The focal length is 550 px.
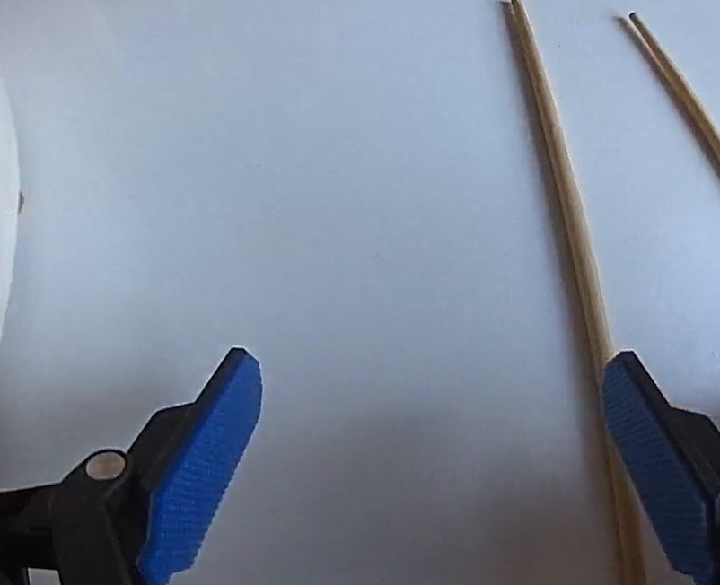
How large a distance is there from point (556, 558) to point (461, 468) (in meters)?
0.041

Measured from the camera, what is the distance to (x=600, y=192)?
0.581 feet

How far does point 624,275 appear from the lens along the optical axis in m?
0.168

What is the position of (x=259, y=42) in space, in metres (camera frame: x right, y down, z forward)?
(-0.043, -0.098, 0.201)

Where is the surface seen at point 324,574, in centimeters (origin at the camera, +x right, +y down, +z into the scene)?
(-1.2, 8.3, 14.6)

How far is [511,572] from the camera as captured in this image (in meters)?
0.144

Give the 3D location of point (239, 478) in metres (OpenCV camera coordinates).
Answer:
(-0.037, 0.056, 0.155)

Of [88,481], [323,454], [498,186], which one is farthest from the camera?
[498,186]

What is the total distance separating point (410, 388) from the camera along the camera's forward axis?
0.530 feet

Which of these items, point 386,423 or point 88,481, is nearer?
point 88,481

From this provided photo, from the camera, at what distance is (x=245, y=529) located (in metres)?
0.151

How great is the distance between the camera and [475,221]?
0.176m

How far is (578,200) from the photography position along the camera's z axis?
17.3 cm

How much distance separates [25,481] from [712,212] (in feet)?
0.863

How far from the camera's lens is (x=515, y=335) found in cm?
16.5

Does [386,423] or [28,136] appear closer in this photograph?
[386,423]

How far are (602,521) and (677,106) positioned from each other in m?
0.162

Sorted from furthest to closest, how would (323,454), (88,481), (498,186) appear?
(498,186)
(323,454)
(88,481)

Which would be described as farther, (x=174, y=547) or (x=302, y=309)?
(x=302, y=309)

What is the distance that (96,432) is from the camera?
160mm

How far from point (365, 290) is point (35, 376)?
0.390 ft

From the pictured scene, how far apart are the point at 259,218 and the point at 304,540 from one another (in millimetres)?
102

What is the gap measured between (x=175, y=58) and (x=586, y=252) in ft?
0.570
